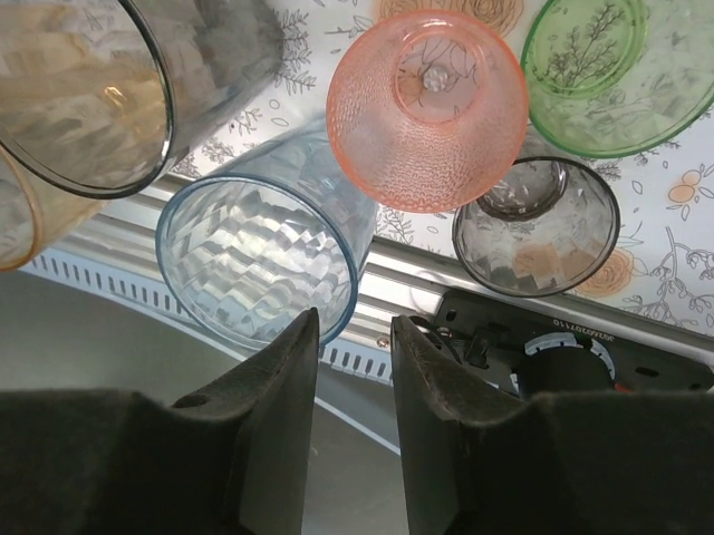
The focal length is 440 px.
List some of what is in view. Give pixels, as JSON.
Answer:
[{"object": "salmon glass", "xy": [426, 110]}]

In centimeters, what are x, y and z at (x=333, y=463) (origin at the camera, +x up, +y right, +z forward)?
(-20.8, -2.8, 46.1)

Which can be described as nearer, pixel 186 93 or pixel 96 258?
pixel 186 93

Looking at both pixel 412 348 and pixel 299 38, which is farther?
pixel 299 38

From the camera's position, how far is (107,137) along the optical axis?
18.5cm

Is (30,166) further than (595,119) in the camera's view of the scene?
No

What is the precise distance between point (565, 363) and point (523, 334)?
3.7 centimetres

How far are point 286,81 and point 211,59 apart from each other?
0.106 m

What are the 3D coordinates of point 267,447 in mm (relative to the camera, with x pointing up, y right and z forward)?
(-28, -14, 67)

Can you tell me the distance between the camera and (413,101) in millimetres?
258

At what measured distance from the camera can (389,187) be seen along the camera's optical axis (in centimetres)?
19.1

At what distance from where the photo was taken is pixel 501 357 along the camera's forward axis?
0.336 meters

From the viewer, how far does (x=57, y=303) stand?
42.4 cm

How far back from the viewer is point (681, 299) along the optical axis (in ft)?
0.947

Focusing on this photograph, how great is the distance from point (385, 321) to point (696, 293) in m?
0.212

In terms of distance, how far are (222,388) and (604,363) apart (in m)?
0.289

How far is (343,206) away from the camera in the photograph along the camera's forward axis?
167 millimetres

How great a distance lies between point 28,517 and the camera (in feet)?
0.096
